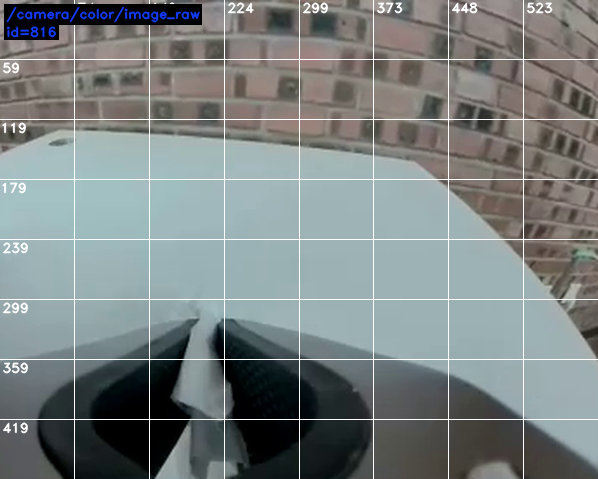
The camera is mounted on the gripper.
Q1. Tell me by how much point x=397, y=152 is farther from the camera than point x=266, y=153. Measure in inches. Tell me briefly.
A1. Around 4.1 in, I think.

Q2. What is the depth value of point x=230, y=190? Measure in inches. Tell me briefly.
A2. Roughly 11.8 in from the viewpoint.

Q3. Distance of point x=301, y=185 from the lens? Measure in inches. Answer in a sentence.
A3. I'd estimate 13.6 in.

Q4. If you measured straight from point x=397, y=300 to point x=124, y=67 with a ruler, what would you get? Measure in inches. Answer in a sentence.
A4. I'd say 22.9 in.

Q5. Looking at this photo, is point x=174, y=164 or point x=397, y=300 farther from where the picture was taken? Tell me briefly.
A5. Farther: point x=174, y=164

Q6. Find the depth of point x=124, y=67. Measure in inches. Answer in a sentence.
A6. The camera is 14.4 in from point x=124, y=67.

